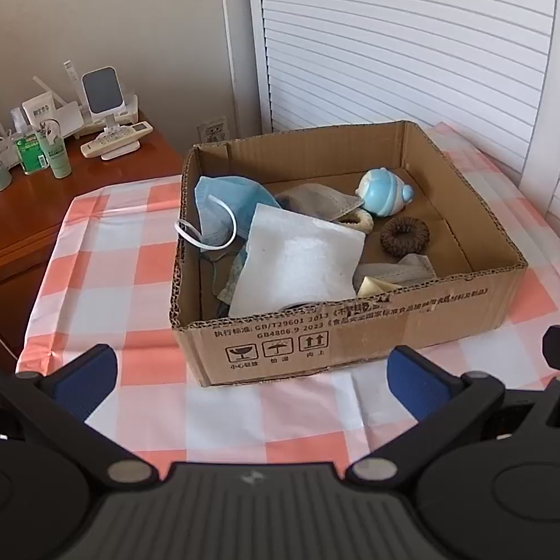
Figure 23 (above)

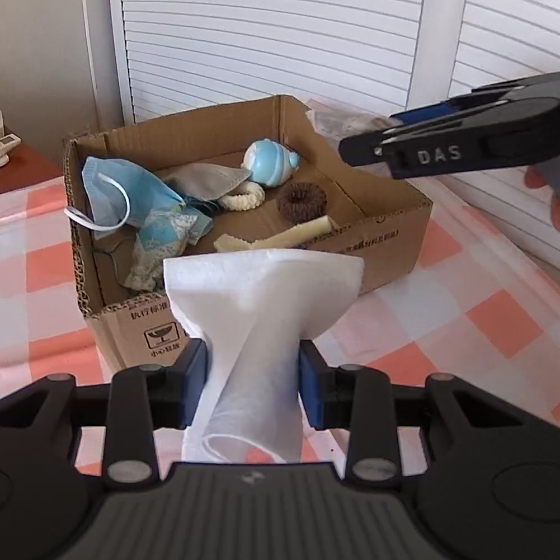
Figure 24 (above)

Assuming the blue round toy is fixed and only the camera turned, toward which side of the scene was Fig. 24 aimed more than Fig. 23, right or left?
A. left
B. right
B.

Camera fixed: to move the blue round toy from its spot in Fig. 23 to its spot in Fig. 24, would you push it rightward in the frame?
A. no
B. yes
A.

